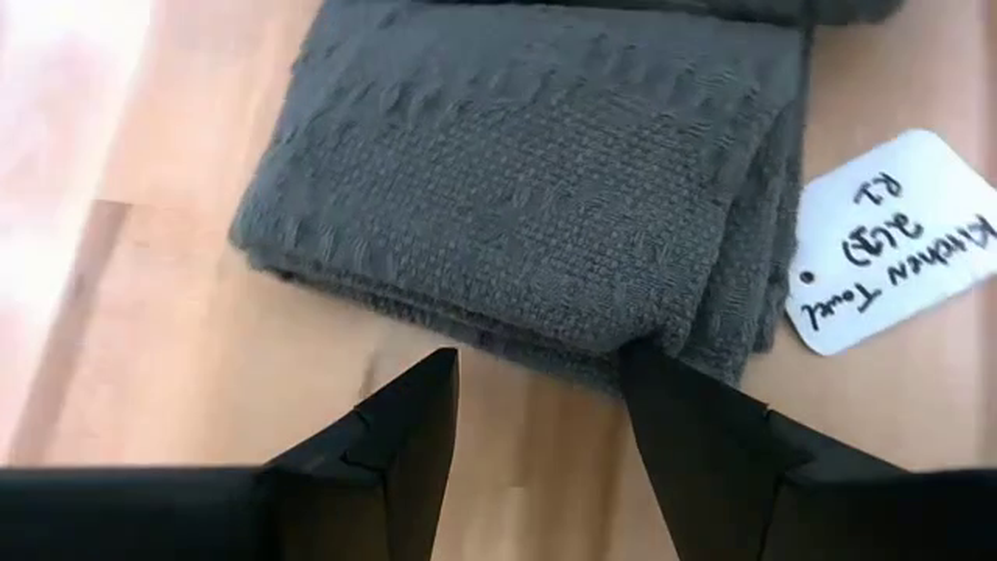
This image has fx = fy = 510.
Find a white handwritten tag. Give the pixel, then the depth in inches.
x=912, y=234, 4.3 inches
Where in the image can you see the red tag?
There isn't a red tag in this view.
